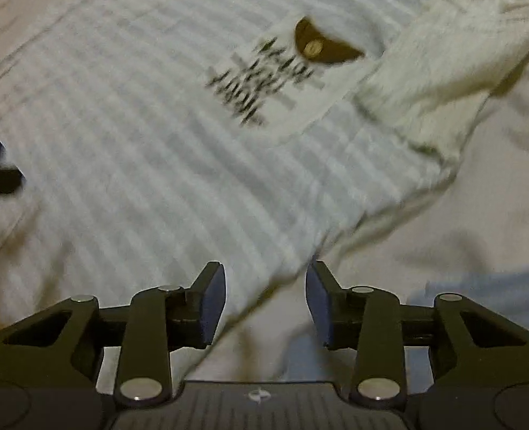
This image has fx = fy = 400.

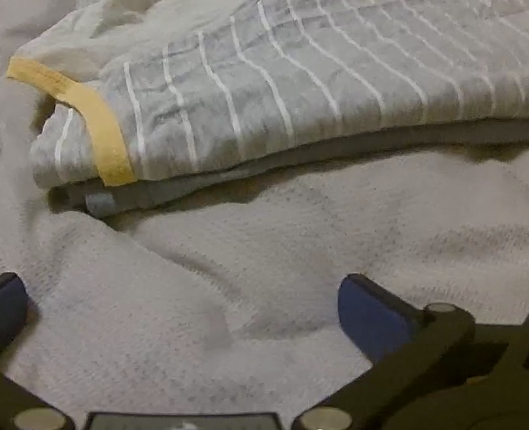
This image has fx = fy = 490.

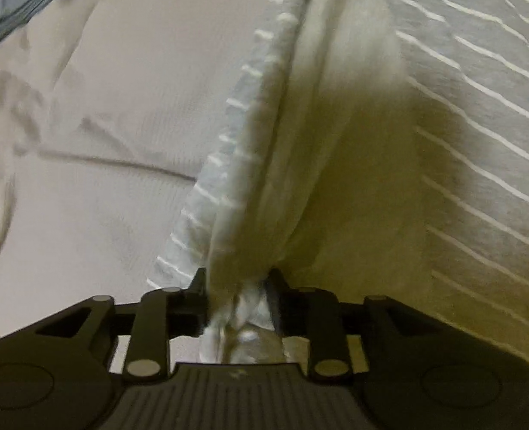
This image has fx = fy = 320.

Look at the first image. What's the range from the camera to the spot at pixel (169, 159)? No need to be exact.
10 in

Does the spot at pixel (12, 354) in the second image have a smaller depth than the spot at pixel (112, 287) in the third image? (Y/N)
Y

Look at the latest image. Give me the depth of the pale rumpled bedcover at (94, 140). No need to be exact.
7 in

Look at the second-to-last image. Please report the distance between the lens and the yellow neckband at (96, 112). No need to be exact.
7 in

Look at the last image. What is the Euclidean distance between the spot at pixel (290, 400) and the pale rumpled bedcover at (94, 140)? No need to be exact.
8 in

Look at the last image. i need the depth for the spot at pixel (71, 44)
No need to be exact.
8 in

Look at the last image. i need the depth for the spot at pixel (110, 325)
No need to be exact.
3 in

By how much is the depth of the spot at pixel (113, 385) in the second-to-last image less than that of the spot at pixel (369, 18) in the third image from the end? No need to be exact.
5 in

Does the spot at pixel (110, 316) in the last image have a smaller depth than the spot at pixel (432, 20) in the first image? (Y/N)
Y

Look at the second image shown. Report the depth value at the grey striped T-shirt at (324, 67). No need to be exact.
8 in

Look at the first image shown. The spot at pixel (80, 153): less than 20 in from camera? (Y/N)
Y

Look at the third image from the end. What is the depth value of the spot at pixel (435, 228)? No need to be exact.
8 in

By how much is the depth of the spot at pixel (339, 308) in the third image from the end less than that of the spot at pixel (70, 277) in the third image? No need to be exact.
4 in

